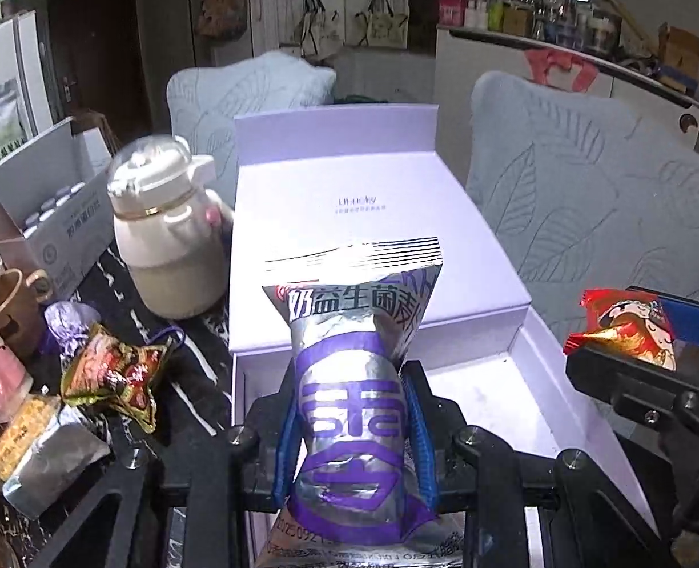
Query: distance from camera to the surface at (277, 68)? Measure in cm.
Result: Approx. 44.2 cm.
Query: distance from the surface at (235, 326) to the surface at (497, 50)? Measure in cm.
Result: Approx. 145.8 cm.
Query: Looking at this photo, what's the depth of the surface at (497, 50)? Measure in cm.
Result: Approx. 108.7 cm.
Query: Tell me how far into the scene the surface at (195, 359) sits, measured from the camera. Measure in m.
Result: Approx. 0.282 m.
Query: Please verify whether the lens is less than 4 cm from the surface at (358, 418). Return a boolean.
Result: False
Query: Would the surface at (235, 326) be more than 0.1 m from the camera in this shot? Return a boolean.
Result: True
